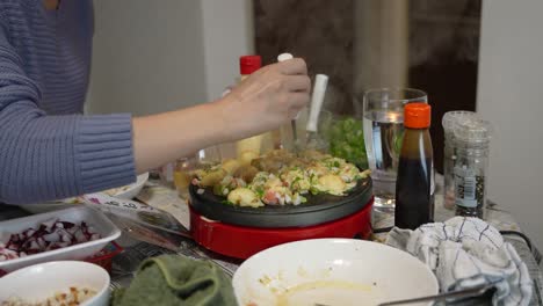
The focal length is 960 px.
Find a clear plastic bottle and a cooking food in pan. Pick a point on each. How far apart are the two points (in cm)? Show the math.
Clear plastic bottle: at (471, 166), depth: about 124.7 cm
Cooking food in pan: at (279, 177), depth: about 122.0 cm
Difference in the image plane: about 25.1 cm
Depth difference = 124.7 - 122.0 = 2.7 cm
Straight-line distance = sqrt(difference in the image plane^2 + depth difference^2) = sqrt(25.1^2 + 2.7^2) = 25.2 cm
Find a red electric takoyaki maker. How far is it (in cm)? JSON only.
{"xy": [277, 221], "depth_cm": 115.3}
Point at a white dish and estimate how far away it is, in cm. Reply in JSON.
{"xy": [75, 201], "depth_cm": 130.3}
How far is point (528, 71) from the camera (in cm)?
168.3
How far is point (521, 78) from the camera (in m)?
1.695
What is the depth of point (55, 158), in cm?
110.4
